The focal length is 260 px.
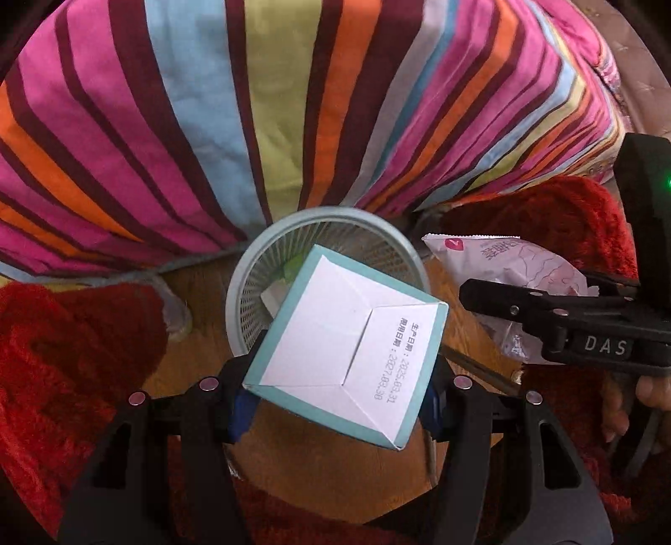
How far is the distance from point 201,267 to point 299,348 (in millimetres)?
431

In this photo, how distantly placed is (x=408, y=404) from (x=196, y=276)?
46.1 cm

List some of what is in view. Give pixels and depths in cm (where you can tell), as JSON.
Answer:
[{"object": "striped bedspread", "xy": [293, 105], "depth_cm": 11.1}, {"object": "teal-and-white carton", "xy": [347, 356], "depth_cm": 7.7}, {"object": "packet", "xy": [516, 268], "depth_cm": 11.5}, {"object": "pale mesh waste basket", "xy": [268, 251]}]

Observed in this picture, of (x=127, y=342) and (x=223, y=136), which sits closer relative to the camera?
(x=223, y=136)

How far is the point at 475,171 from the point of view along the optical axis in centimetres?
25.2

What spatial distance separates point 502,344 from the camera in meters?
0.109

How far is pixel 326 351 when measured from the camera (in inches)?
3.07

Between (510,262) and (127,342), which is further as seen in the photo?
(127,342)

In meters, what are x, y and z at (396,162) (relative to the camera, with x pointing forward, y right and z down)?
(0.196, 0.051, -0.091)

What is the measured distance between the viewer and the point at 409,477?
0.537 m

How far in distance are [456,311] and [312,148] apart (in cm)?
56.0

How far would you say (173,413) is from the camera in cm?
6.2

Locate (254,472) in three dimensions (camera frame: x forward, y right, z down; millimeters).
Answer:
(434, -183, 453)

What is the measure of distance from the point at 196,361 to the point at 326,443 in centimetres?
32.8

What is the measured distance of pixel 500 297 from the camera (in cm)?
10.2

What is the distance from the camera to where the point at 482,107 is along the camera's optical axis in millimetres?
136

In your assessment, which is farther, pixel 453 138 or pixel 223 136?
pixel 453 138

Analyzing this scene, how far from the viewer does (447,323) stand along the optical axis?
0.576 metres
